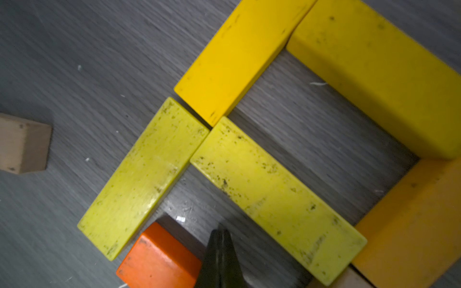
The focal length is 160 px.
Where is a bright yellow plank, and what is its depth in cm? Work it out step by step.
Pixel: (282, 205)
Edges: (257, 222), (296, 178)
Apparent size = √((296 - 257)² + (222 - 178)²) = 59 px
Physical size ≈ 2.8 cm
Distance from the camera = focal length · physical size / apparent size = 160 · 2.8 / 59 = 7.6 cm
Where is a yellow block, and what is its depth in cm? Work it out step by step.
Pixel: (154, 163)
Edges: (95, 245), (190, 114)
Apparent size = √((190 - 95)² + (245 - 114)²) = 162 px
Physical size ≈ 8.8 cm
Distance from the camera = focal length · physical size / apparent size = 160 · 8.8 / 162 = 8.7 cm
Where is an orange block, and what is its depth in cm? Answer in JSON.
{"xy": [159, 264], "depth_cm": 8.6}
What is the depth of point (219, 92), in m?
0.084
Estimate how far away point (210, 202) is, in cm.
9.9
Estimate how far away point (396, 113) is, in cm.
7.5
